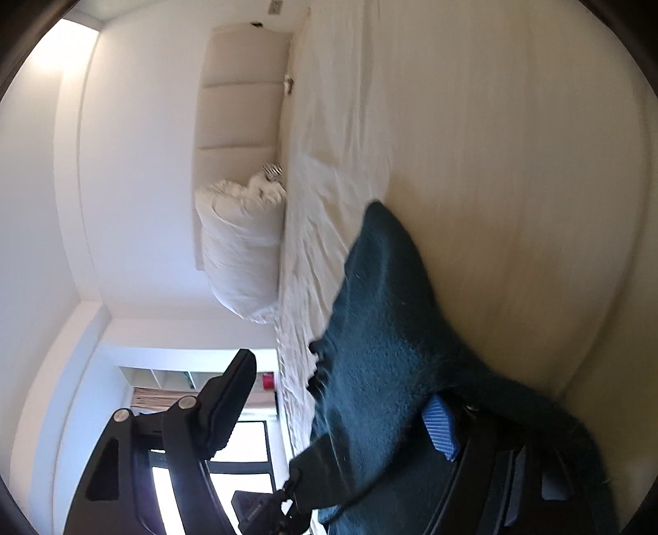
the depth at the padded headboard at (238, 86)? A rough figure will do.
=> 47 inches
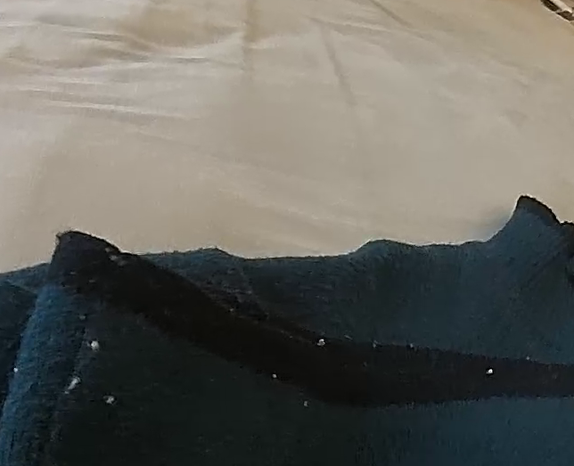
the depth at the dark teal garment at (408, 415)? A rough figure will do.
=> 5 inches
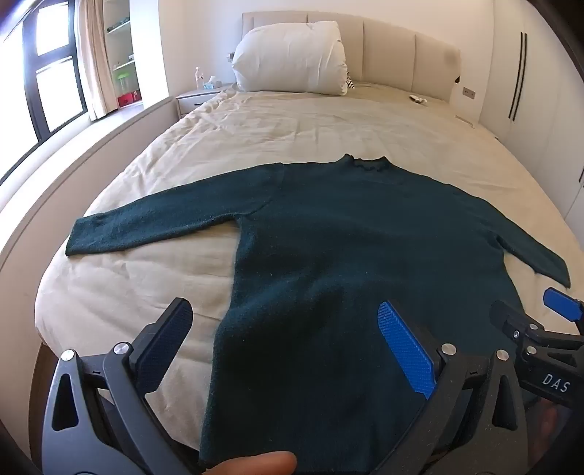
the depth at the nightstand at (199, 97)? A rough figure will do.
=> 62 inches
